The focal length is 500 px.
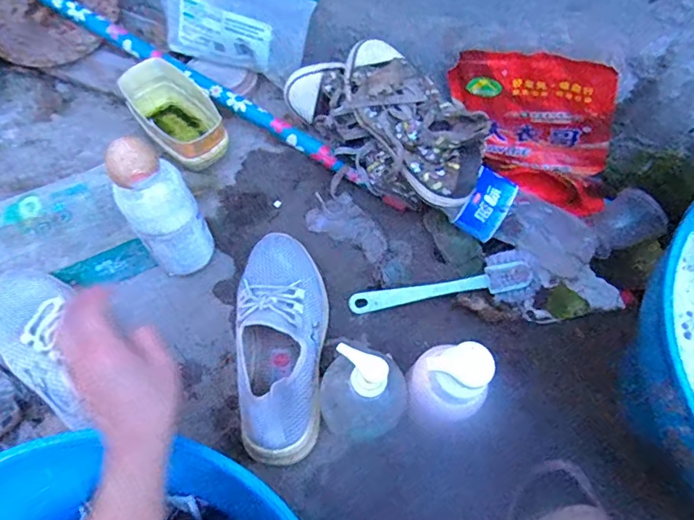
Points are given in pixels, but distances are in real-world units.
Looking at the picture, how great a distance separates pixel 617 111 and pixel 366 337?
0.385 metres

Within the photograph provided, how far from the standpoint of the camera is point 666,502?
0.502 metres

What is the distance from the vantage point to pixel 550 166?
665 mm

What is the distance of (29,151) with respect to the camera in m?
0.654

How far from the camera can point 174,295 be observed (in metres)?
0.567

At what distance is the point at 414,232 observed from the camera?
60.5cm

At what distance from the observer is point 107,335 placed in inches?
14.01

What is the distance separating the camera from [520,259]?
22.21 inches

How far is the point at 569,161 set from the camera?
2.136ft

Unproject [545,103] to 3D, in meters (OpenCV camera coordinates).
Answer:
(0.235, -0.186, 0.589)

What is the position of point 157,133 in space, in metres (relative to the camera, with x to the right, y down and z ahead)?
(-0.226, -0.151, 0.594)

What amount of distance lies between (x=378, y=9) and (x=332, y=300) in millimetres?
349

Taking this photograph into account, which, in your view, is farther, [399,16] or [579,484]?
[399,16]

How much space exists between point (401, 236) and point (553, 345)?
8.38 inches

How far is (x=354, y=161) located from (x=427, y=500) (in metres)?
0.384

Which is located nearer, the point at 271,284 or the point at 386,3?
the point at 271,284

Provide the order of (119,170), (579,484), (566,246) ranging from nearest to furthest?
1. (119,170)
2. (579,484)
3. (566,246)

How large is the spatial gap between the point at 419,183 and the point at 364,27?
0.788 feet

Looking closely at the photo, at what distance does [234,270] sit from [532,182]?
14.67 inches

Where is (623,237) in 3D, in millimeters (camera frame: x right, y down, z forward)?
(329, -26, 592)

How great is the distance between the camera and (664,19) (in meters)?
0.471

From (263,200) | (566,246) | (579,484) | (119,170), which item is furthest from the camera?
(263,200)

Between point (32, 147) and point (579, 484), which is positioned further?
point (32, 147)
